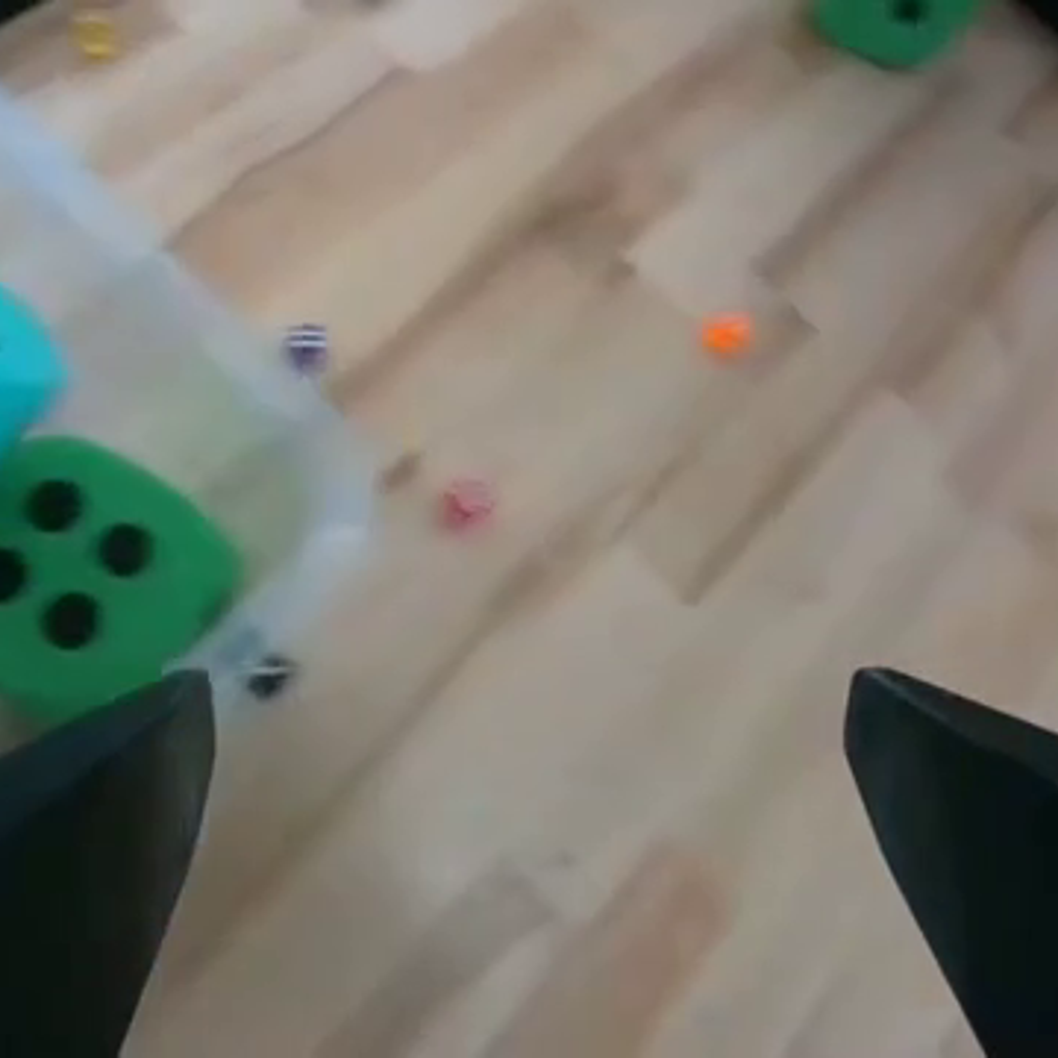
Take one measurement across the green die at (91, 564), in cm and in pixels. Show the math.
Physical span ≈ 7.8 cm
Edge pixels: (2, 698), (152, 473)
Span in the image = √((152 − 2)² + (698 − 473)²) = 270 px
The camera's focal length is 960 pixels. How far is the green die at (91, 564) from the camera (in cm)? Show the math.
Distance = focal length × physical span ÷ span in the image = 960 × 7.8 ÷ 270 = 27.7 cm
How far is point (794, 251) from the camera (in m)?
0.47
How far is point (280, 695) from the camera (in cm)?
35.8
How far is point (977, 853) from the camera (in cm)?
8.4
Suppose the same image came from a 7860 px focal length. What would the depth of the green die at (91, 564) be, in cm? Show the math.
Distance = focal length × physical span ÷ span in the image = 7860 × 7.8 ÷ 270 = 227.1 cm
